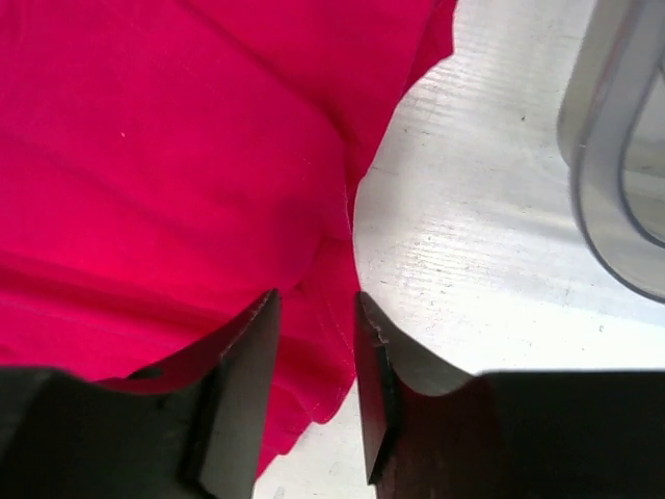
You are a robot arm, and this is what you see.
Depth of the spot at x=167, y=273 from the viewer? -> about 221 millimetres
How far is the spot at x=72, y=90 located from the spot at x=100, y=184? -> about 45 millimetres
I'd like to know the distance between the spot at x=167, y=273 and the spot at x=308, y=309. -> about 79 millimetres
How far back from the lens is the spot at x=238, y=164? -> about 199 millimetres
What is the depth value of the spot at x=288, y=274? -> about 219 millimetres
Please estimate how far the spot at x=572, y=221 lies from the spot at x=288, y=274. -> about 144 millimetres
